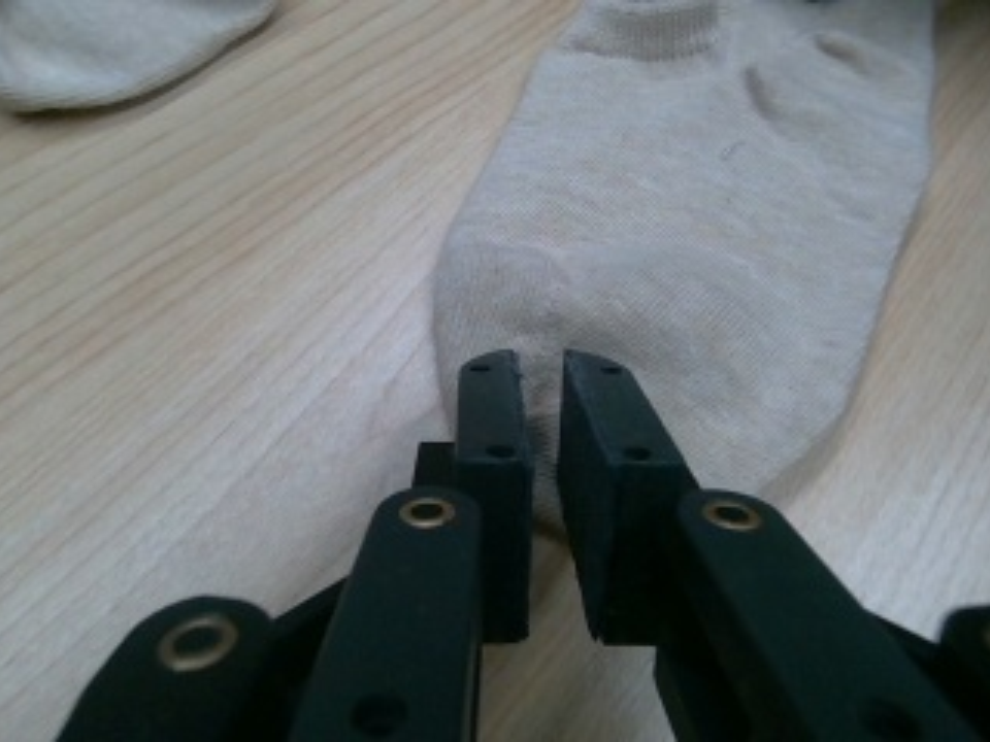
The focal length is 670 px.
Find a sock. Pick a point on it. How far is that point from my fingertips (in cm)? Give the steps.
Where the fingertips would meet: at (530, 416), depth ~ 11.4 cm
Sock: at (675, 236), depth ~ 12.2 cm
Forward = object depth - fingertip depth = 12.2 - 11.4 = 0.8 cm
Right of the fingertips ~ 2.7 cm
Down from the fingertips ~ -3.2 cm
Total distance = sqrt(forward**2 + right**2 + down**2) = sqrt(0.8**2 + 2.7**2 + (-3.2)**2) = 4.3 cm
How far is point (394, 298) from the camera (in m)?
0.131
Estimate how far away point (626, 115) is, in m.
0.143
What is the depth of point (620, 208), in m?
0.126
